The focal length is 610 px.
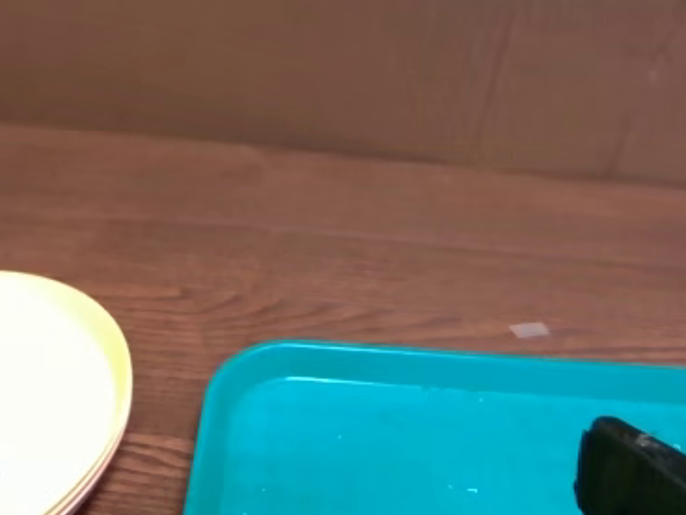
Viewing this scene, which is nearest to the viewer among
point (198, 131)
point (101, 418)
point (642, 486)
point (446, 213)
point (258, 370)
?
point (642, 486)

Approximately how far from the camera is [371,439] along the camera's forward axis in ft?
1.024

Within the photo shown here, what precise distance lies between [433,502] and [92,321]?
0.632 feet

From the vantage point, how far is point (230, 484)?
10.90 inches

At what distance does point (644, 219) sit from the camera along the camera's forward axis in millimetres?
575

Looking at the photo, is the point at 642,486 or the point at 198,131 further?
the point at 198,131

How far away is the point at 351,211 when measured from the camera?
0.515m

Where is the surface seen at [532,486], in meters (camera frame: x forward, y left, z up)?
(0.303, -0.089, -0.109)

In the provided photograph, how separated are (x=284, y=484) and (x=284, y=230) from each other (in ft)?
0.757

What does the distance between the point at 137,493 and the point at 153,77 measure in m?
0.428

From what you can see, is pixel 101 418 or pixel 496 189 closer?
pixel 101 418

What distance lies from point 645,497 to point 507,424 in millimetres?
261

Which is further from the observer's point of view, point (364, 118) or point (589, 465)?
point (364, 118)

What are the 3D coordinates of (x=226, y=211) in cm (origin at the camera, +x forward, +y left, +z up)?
(48.8, 9.6, 3.7)

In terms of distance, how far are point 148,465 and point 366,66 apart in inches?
16.45

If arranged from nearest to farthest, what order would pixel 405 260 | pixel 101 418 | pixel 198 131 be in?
1. pixel 101 418
2. pixel 405 260
3. pixel 198 131

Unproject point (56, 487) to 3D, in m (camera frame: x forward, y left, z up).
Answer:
(0.251, 0.122, -0.098)

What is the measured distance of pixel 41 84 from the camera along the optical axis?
1.905 feet

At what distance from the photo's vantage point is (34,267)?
39.1 cm

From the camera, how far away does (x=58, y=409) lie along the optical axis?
28.9cm

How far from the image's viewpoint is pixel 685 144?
62.8 centimetres

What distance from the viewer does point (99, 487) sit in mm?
266

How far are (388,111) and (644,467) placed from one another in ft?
1.769
